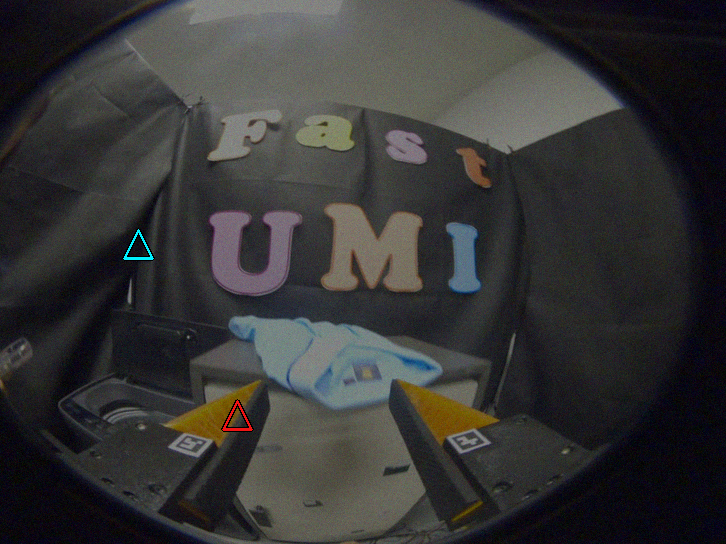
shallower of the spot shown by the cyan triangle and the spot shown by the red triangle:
The spot shown by the red triangle
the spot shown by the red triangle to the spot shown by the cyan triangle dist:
83.3 cm
